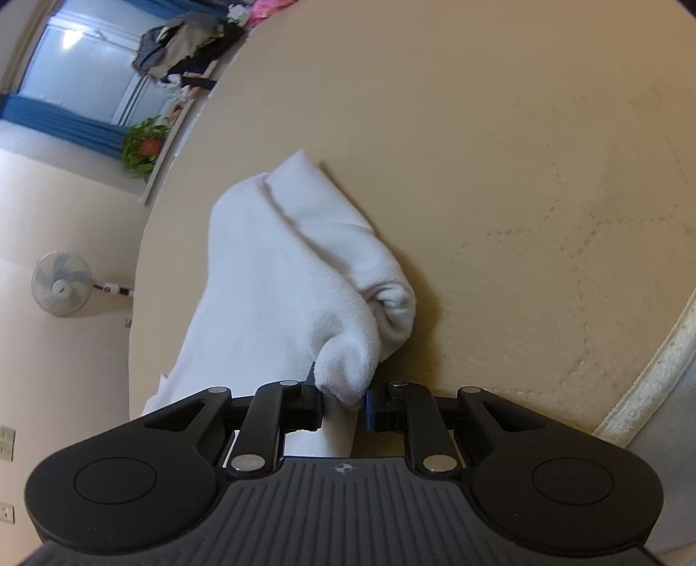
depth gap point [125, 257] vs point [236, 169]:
55 inches
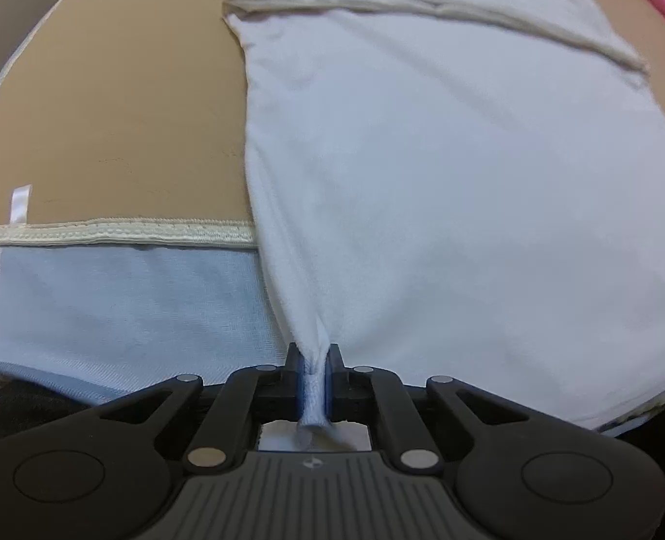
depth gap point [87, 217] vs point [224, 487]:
6 inches
